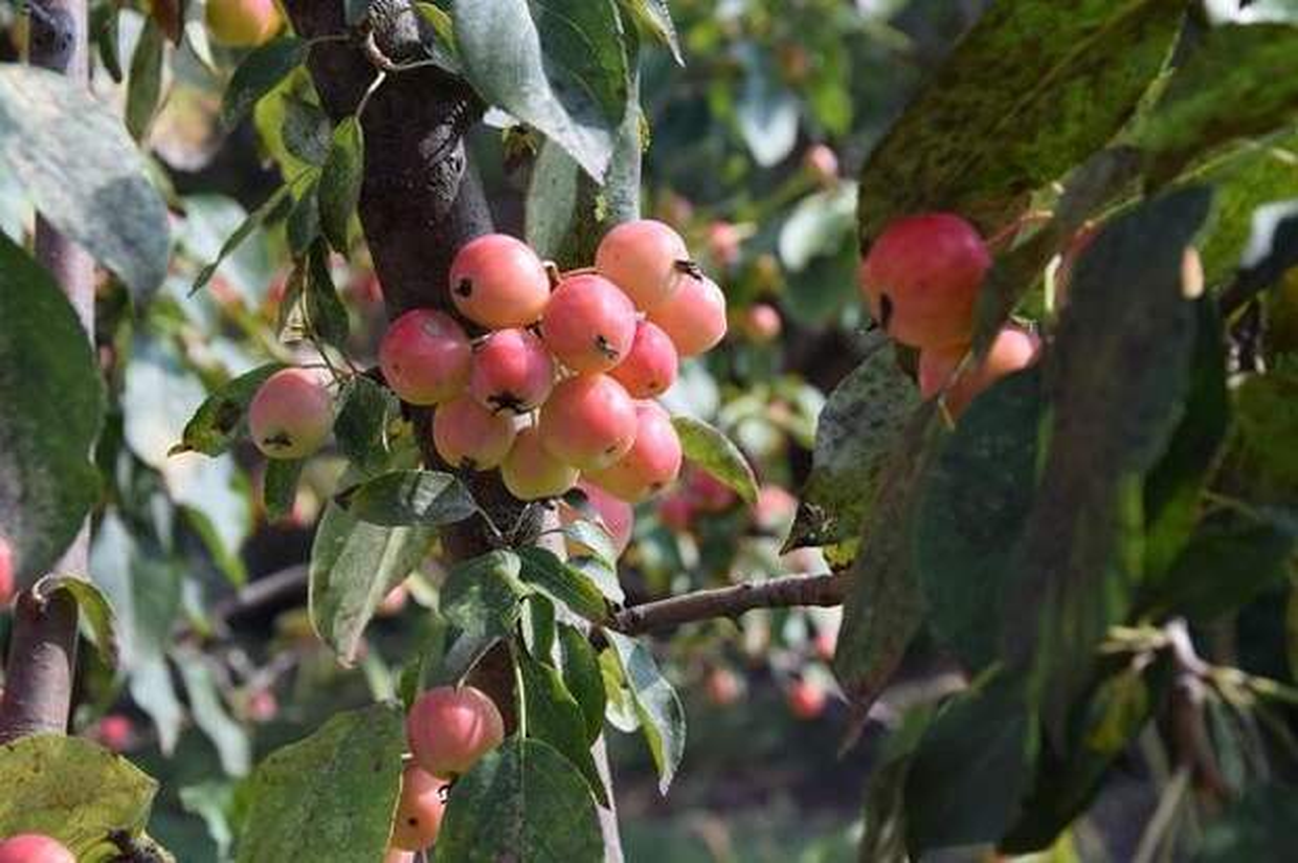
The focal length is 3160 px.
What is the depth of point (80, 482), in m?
0.576
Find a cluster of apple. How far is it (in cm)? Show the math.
Location: (534, 367)
Edges: (250, 426), (723, 325)
Apparent size = sqrt((723 - 250)^2 + (426 - 325)^2) = 484 px
Physical size: about 11.6 cm
Depth = focal length * physical size / apparent size = 3160 * 11.6 / 484 = 75.7 cm
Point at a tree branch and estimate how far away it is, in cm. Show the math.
Location: (733, 602)
Edges: (612, 623), (846, 583)
Apparent size = sqrt((846 - 612)^2 + (623 - 583)^2) = 237 px
Physical size: about 5.9 cm
Depth = focal length * physical size / apparent size = 3160 * 5.9 / 237 = 78.7 cm
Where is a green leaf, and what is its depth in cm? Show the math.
Location: (1102, 440)
Edges: (1047, 725), (1156, 202)
Apparent size = sqrt((1156 - 1047)^2 + (725 - 202)^2) = 534 px
Physical size: about 9.0 cm
Depth = focal length * physical size / apparent size = 3160 * 9.0 / 534 = 53.3 cm
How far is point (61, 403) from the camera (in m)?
0.579
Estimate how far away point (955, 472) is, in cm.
57.5
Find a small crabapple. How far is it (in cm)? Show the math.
Location: (926, 279)
Edges: (911, 346), (941, 214)
Apparent size = sqrt((941 - 911)^2 + (346 - 214)^2) = 135 px
Physical size: about 2.6 cm
Depth = focal length * physical size / apparent size = 3160 * 2.6 / 135 = 60.9 cm
